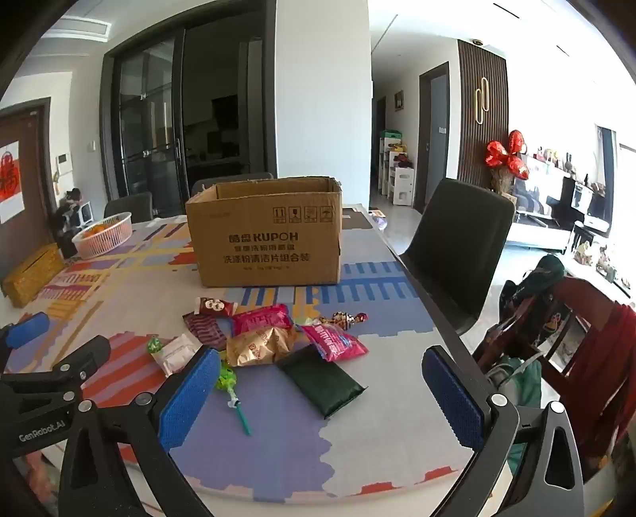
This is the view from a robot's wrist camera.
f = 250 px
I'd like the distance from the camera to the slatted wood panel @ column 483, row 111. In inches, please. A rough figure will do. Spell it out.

Sixty-seven inches

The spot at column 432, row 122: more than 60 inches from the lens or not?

Yes

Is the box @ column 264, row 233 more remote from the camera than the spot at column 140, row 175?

No

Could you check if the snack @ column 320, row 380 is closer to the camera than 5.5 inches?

No

